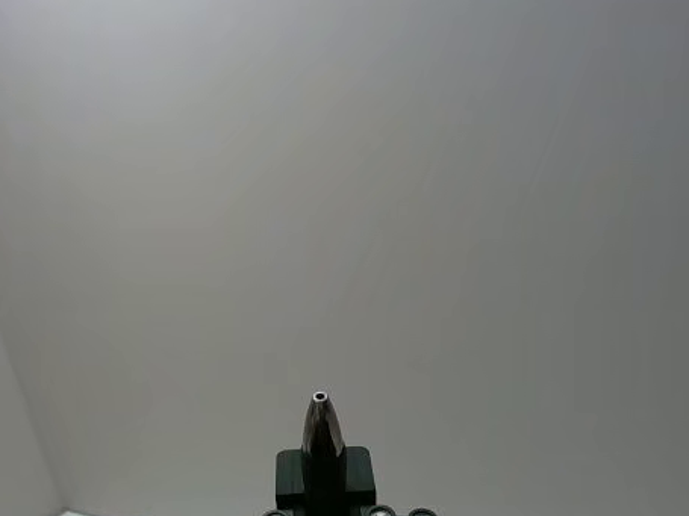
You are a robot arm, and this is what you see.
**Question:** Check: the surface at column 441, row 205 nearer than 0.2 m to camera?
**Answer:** no

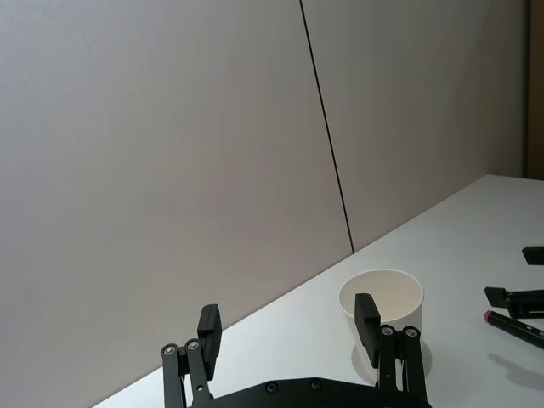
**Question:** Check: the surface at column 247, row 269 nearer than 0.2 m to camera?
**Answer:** no

